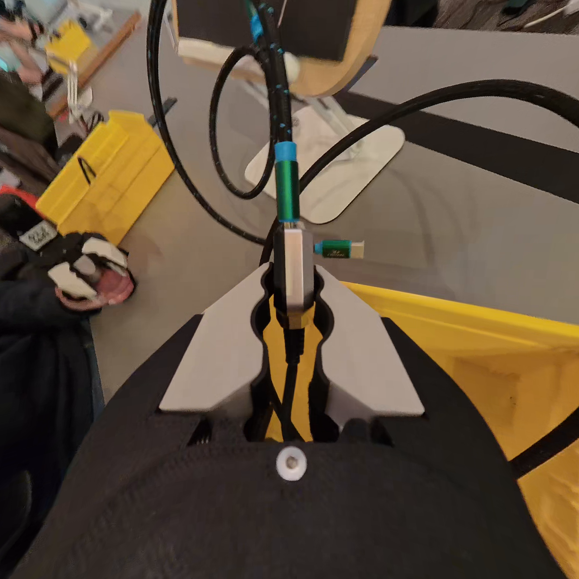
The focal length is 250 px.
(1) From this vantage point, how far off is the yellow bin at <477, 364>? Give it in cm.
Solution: The camera is 20.5 centimeters from the yellow bin at <477, 364>.
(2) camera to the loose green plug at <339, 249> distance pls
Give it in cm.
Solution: Depth: 14.9 centimeters.
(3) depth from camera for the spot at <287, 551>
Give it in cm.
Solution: Maybe 3.9 centimeters.
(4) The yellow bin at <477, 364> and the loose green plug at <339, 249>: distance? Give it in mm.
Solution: Roughly 161 millimeters.
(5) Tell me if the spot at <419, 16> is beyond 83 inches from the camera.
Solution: no
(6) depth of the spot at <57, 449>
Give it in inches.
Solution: The camera is 15.6 inches from the spot at <57, 449>.
